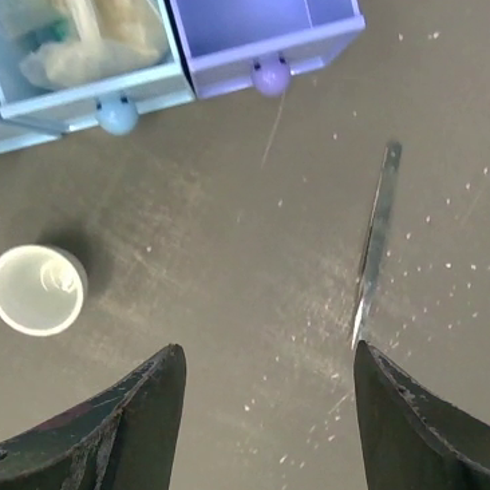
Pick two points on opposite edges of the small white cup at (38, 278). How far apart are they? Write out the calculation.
Real size: about 4.5 cm
Edges: (29, 335), (44, 246)
Size in the image = sqrt((44 - 29)^2 + (335 - 246)^2) = 90 px
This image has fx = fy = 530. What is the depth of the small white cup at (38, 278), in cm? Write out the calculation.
Distance from the camera = focal length * real size / size in the image = 530 * 4.5 / 90 = 26.5 cm
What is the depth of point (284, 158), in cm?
29.4
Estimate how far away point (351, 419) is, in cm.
32.9
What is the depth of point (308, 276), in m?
0.31
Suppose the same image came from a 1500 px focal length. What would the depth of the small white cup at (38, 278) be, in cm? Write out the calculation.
Distance from the camera = focal length * real size / size in the image = 1500 * 4.5 / 90 = 75.0 cm
